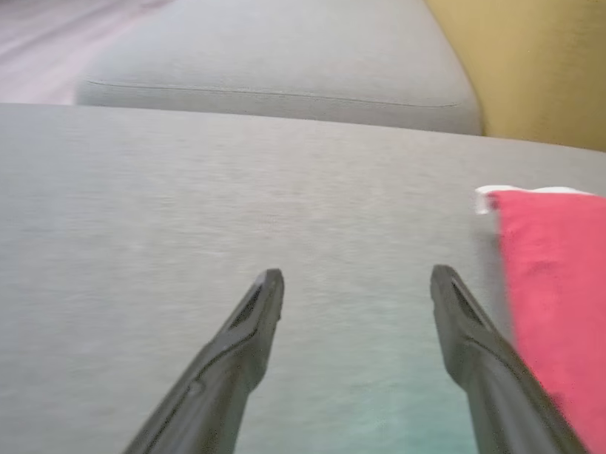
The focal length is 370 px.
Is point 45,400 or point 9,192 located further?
point 9,192

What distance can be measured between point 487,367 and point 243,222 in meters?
0.162

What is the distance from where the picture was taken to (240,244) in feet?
0.650

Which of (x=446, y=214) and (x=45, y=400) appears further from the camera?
(x=446, y=214)

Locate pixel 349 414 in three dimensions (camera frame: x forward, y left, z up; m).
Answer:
(0.133, -0.017, -0.071)

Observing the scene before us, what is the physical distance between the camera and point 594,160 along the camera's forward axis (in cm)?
30.6

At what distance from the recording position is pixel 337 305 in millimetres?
169

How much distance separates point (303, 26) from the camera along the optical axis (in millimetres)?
596

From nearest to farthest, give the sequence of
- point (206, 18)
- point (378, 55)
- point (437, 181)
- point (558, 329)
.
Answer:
point (558, 329), point (437, 181), point (378, 55), point (206, 18)

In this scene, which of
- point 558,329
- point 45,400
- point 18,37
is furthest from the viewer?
point 18,37

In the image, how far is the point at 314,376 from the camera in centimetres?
14.3

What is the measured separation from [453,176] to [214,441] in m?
0.236

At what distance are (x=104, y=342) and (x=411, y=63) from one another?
0.525 meters

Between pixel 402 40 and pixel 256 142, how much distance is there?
1.411 feet

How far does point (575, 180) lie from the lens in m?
0.261

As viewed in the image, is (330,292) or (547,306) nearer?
(547,306)

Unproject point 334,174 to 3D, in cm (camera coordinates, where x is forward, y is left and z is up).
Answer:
(25.1, -2.1, 3.5)

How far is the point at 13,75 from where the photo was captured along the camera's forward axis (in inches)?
57.17

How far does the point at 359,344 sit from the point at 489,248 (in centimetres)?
10.0

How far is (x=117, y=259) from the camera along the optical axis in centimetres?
19.1

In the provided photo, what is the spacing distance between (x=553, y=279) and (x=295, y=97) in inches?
16.20

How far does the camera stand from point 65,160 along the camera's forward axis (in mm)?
263

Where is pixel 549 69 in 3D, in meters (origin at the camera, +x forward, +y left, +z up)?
(0.389, -0.278, 0.180)
